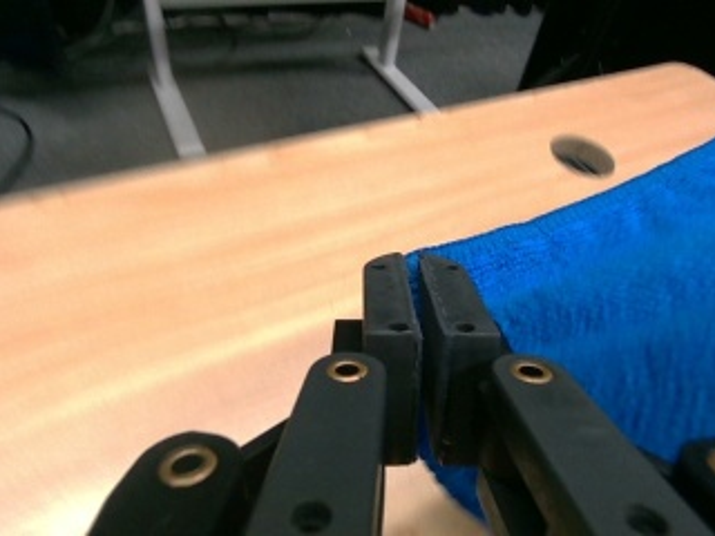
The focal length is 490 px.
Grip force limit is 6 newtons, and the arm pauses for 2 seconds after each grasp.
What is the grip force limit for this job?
The grip force limit is 6 newtons.
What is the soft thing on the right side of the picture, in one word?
Towel
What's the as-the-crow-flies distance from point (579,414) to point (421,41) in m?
2.075 m
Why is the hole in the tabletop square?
It isn't square; it's round.
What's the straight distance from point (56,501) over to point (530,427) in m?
0.180 m
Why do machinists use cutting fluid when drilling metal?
It cools and lubricates the drill bit so it cuts better and lasts longer.
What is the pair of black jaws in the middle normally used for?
They are used to grip and hold objects.
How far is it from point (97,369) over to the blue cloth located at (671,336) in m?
0.207 m
